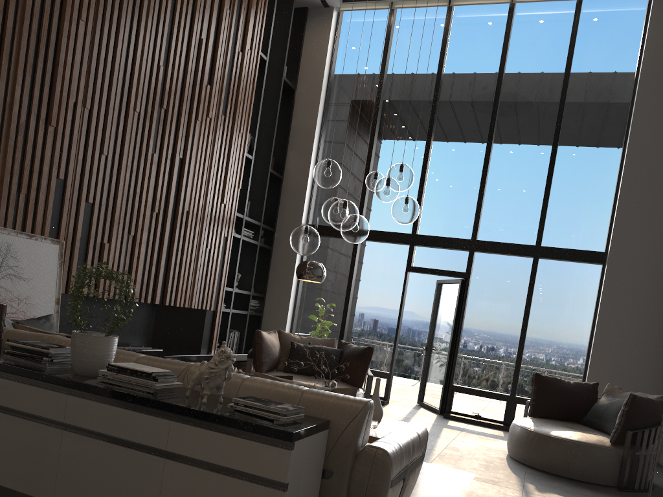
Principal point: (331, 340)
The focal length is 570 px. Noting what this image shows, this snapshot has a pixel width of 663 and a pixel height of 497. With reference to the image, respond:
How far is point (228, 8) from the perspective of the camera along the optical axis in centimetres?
653

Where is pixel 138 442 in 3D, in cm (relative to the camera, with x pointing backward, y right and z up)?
(-247, -84, -44)

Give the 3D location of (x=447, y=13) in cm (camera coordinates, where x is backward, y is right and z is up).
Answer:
(-806, 165, 465)

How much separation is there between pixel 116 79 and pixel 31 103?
0.96 metres

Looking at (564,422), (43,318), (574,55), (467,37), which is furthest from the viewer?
(467,37)

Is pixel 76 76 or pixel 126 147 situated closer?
pixel 76 76

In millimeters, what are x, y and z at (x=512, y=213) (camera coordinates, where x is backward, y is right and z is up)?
(-7822, 2498, 1761)

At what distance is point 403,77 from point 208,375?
732 cm

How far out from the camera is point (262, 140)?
8348mm

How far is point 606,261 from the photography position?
7235 millimetres

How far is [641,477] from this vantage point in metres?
5.26

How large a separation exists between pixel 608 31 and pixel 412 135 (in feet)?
9.17

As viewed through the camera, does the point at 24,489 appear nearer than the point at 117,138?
Yes

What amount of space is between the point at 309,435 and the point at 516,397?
233 inches

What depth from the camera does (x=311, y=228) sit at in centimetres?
439

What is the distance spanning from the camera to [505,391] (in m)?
7.83

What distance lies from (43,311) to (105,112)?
6.19ft

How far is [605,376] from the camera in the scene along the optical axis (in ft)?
23.5

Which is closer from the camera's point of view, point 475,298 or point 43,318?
point 43,318

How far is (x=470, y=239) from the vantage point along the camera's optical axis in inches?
316

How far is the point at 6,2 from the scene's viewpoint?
4098mm

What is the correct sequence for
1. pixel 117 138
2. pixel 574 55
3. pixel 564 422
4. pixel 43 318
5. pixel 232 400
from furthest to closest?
pixel 574 55 → pixel 564 422 → pixel 117 138 → pixel 43 318 → pixel 232 400

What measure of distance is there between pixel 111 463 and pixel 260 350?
3827mm
